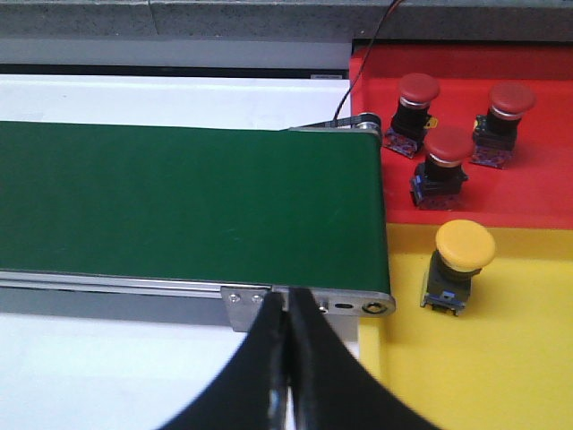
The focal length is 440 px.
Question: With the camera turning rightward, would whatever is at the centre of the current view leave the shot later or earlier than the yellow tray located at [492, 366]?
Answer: earlier

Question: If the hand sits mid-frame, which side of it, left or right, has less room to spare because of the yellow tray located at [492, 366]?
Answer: right

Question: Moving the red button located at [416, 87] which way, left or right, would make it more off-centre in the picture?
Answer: right

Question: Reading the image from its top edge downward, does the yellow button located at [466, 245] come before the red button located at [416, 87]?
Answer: no

